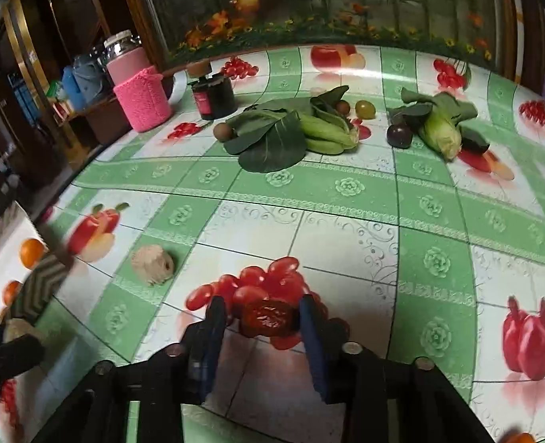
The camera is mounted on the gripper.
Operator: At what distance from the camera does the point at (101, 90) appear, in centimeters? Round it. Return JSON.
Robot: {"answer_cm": 106}
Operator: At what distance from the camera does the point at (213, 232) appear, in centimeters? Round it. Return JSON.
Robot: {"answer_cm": 18}
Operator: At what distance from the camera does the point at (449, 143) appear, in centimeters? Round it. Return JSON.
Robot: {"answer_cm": 18}
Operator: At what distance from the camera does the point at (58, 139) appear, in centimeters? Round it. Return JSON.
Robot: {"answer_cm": 148}
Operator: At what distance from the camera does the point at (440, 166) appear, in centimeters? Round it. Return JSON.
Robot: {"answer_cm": 20}
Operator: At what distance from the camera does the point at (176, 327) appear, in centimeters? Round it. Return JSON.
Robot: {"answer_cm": 13}
